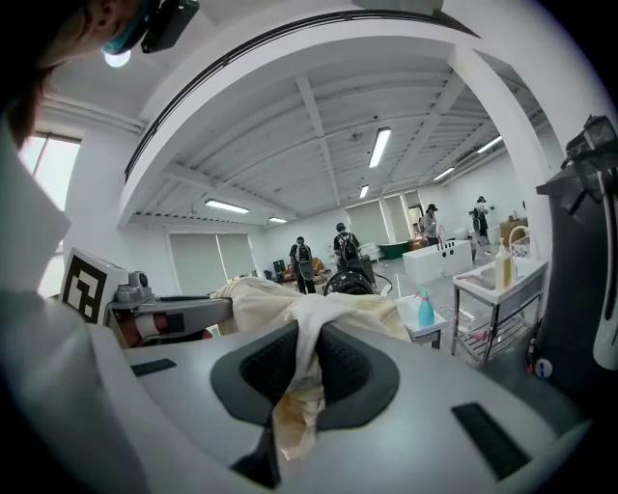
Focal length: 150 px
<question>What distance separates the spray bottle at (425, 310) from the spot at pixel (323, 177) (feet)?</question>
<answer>They're about 11.4 ft apart.</answer>
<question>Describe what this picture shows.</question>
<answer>A fisheye view from a gripper holding pale cloth in a large white room, with several people standing in the background and bottles on a small stand to the right.</answer>
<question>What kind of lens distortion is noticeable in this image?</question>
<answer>Wide-angle fisheye distortion</answer>
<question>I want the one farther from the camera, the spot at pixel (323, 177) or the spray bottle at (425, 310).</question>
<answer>That's the spot at pixel (323, 177).</answer>
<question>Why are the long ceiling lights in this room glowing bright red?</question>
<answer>The long ceiling lights are not red; they are glowing white.</answer>
